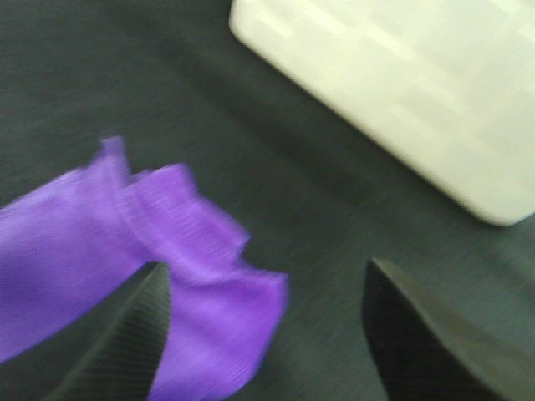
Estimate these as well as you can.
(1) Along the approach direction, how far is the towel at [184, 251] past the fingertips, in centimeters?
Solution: Estimated 9.6 cm.
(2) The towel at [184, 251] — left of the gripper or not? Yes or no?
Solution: Yes
